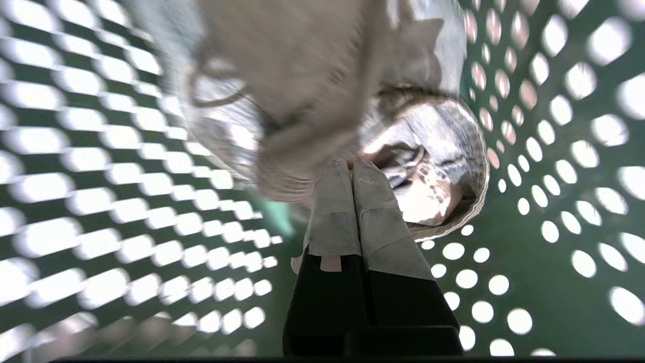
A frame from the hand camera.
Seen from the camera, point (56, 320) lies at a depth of sixteen centimetres.
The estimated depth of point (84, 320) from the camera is seventeen centimetres.
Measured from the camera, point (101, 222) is nineteen centimetres away.
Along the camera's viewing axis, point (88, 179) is nineteen centimetres out.
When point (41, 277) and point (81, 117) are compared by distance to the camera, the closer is point (41, 277).
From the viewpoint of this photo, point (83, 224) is eighteen centimetres away.
